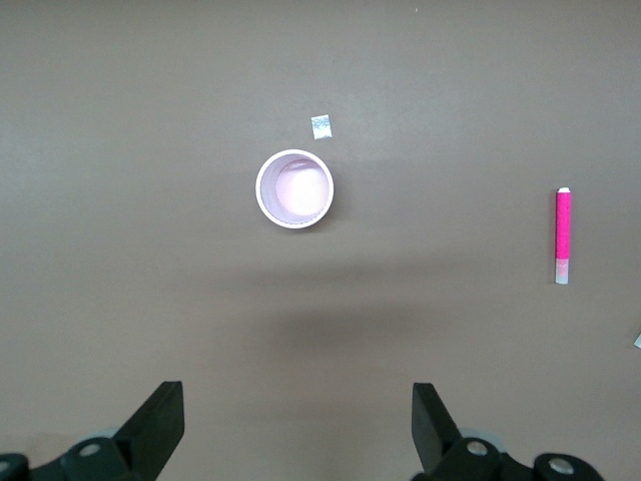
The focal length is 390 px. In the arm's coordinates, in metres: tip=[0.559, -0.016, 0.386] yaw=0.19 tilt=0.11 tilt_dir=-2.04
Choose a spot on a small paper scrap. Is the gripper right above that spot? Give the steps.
Small paper scrap: pixel (322, 125)
Going straight down, the gripper lands at: (334, 241)
Offset right in the picture ≈ -0.015 m
Offset up in the picture ≈ 0.158 m
Picture right, in the arm's axes = (cos(yaw), sin(yaw)) = (cos(0.19), sin(0.19)) = (0.982, 0.189)
Picture up, in the arm's axes = (-sin(yaw), cos(yaw)) = (-0.189, 0.982)
Move = offset right × picture right + offset up × picture up = -0.015 × (0.982, 0.189) + 0.158 × (-0.189, 0.982) = (-0.045, 0.152) m
Goal = tip + move = (0.559, -0.016) + (-0.045, 0.152) = (0.514, 0.136) m
Distance to move = √((-0.045)² + 0.152²) = 0.159 m
Lined up (within 0.02 m)? 0.159 ≥ 0.02, so no
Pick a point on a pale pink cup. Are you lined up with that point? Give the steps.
Pale pink cup: pixel (294, 187)
Going straight down, the gripper lands at: (334, 241)
Offset right in the picture ≈ -0.053 m
Offset up in the picture ≈ 0.075 m
Picture right, in the arm's axes = (cos(yaw), sin(yaw)) = (cos(0.19), sin(0.19)) = (0.982, 0.189)
Picture up, in the arm's axes = (-sin(yaw), cos(yaw)) = (-0.189, 0.982)
Move = offset right × picture right + offset up × picture up = -0.053 × (0.982, 0.189) + 0.075 × (-0.189, 0.982) = (-0.066, 0.064) m
Goal = tip + move = (0.559, -0.016) + (-0.066, 0.064) = (0.493, 0.048) m
Distance to move = √((-0.066)² + 0.064²) = 0.092 m
Lined up (within 0.02 m)? 0.092 ≥ 0.02, so no
